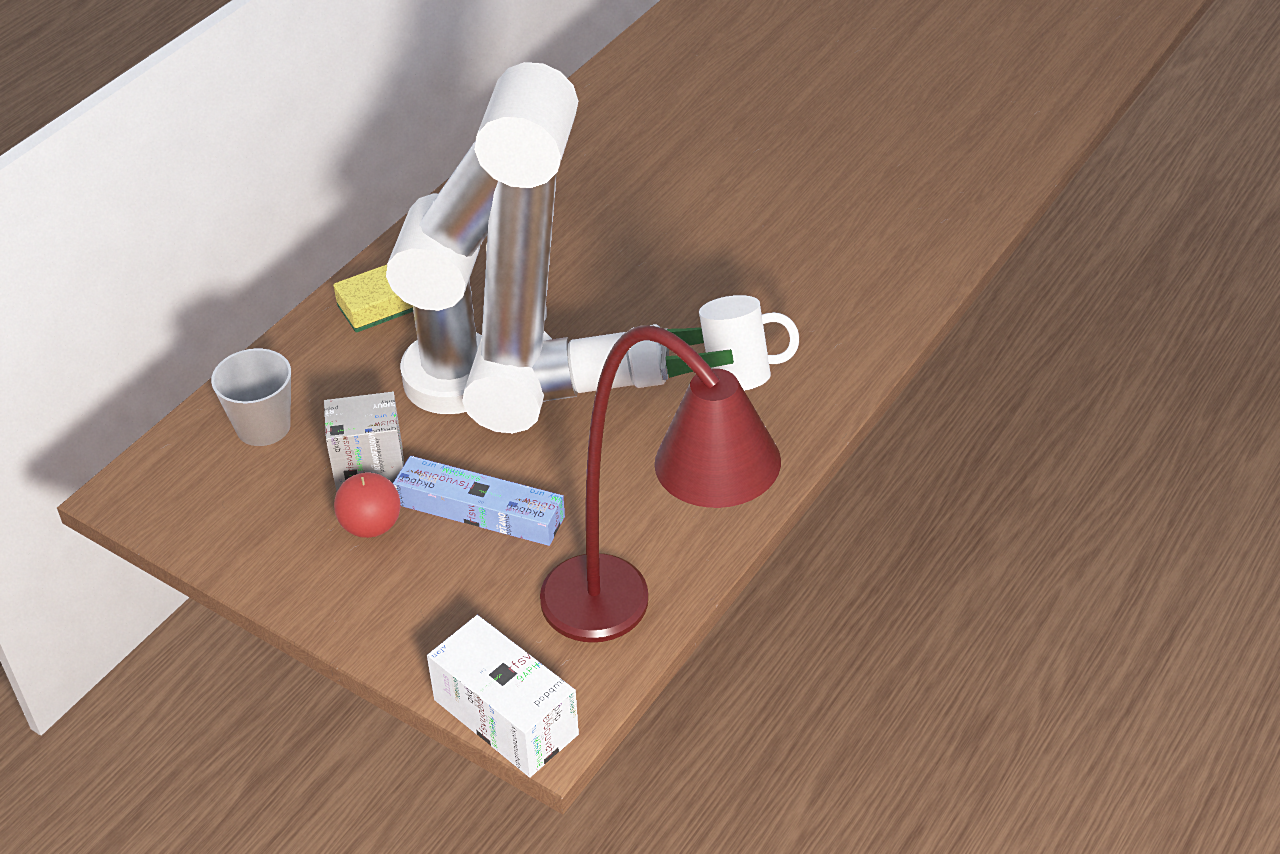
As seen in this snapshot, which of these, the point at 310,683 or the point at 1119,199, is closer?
the point at 310,683

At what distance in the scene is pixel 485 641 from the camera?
1695 millimetres

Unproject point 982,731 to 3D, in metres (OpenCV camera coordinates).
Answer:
(0.466, 0.414, 2.421)

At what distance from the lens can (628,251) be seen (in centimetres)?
220.9

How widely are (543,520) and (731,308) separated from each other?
0.306 m

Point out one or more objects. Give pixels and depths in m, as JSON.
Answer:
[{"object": "box", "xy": [503, 695], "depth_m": 1.650}]

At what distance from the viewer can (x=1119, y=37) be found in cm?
252.1

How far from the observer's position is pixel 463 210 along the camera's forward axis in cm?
182.3

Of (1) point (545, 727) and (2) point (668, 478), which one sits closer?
(2) point (668, 478)

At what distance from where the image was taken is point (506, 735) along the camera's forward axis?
1.655 metres

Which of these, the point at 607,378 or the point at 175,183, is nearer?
the point at 607,378

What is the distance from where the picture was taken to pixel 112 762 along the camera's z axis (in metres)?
2.409

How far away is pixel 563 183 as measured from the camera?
7.567 feet

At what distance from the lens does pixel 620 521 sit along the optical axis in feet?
6.221

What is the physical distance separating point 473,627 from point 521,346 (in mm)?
339

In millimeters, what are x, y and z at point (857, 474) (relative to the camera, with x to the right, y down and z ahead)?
(337, 74, 2758)

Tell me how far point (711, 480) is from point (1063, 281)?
68.86 inches

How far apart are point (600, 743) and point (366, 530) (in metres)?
0.350
